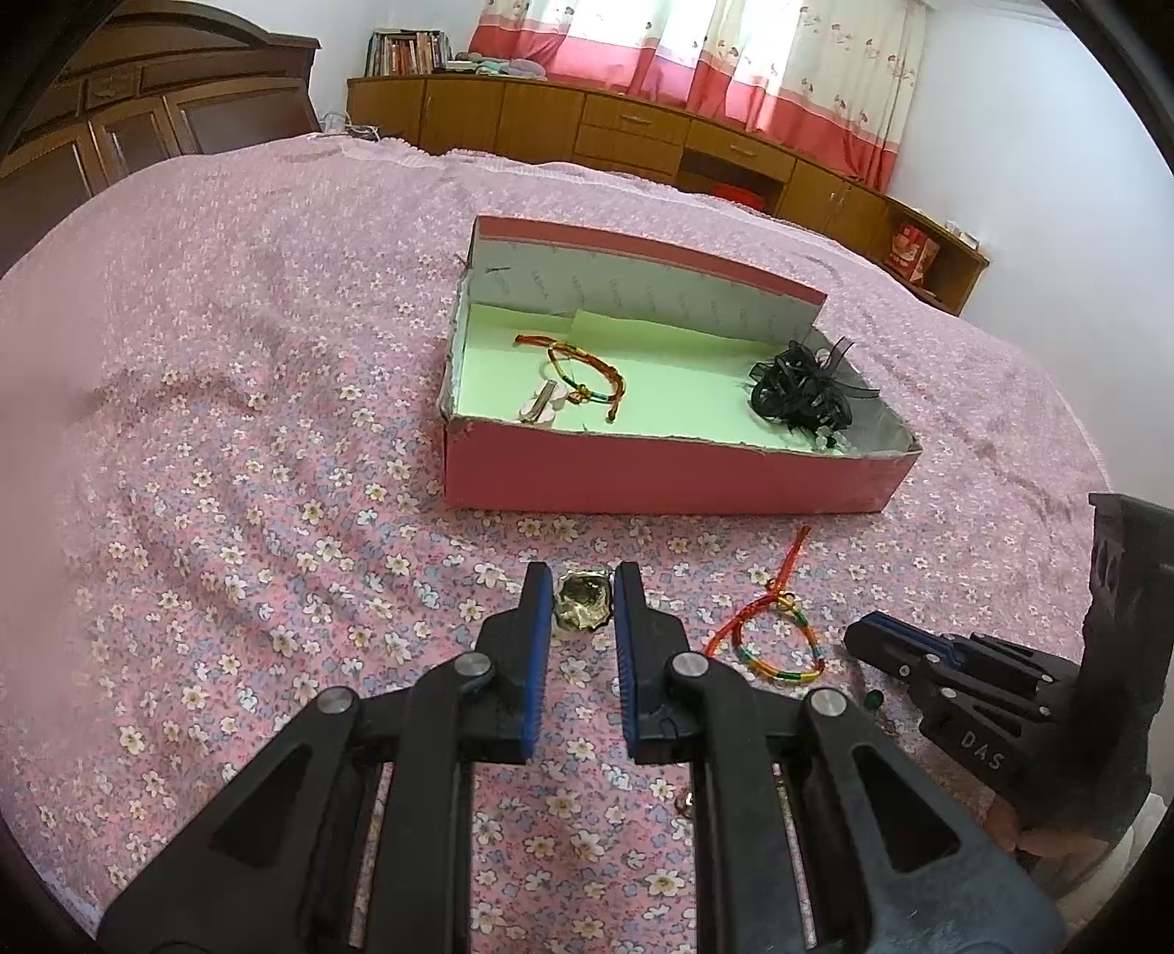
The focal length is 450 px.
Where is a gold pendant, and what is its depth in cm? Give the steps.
Pixel: (582, 601)
Opposite edges: (582, 571), (582, 632)
Size in the image = 632 - 571 = 61 px
True size ≈ 1.7 cm
Distance from the camera = focal length × true size / size in the image = 450 × 1.7 / 61 = 12.5 cm
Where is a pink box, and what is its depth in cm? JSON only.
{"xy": [660, 483], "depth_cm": 18.9}
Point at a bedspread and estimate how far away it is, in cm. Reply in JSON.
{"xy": [257, 456], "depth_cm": 17.8}
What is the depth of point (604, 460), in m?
0.174
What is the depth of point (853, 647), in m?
0.169
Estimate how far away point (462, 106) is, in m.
1.518
